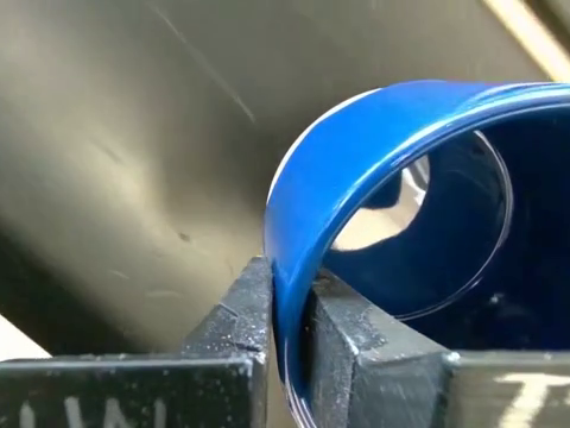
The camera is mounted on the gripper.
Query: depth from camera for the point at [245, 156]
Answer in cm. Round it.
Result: about 21 cm
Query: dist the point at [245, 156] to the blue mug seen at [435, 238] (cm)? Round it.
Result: about 10 cm
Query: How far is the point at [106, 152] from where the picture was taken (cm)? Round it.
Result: about 20 cm
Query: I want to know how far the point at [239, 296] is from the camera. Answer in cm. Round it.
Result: about 8 cm
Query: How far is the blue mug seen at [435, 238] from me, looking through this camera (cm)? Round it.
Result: about 17 cm
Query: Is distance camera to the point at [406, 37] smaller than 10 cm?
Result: no
